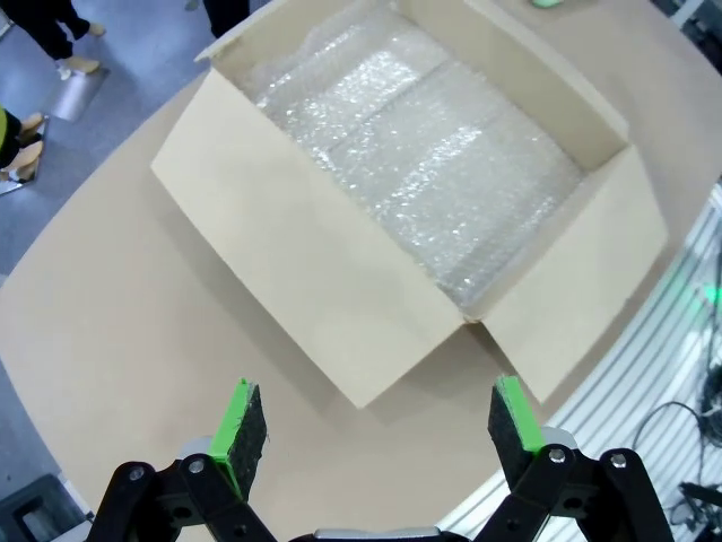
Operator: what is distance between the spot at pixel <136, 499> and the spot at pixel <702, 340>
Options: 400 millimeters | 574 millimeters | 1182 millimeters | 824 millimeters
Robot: 824 millimeters
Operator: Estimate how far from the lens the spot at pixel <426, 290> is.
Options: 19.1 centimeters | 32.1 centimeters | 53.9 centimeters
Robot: 32.1 centimeters
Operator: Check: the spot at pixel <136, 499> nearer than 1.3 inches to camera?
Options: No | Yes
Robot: No
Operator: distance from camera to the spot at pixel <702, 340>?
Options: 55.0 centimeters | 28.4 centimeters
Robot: 55.0 centimeters
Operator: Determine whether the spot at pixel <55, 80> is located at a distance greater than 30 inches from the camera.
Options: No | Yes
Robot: Yes
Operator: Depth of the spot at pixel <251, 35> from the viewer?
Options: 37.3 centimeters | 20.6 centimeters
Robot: 37.3 centimeters
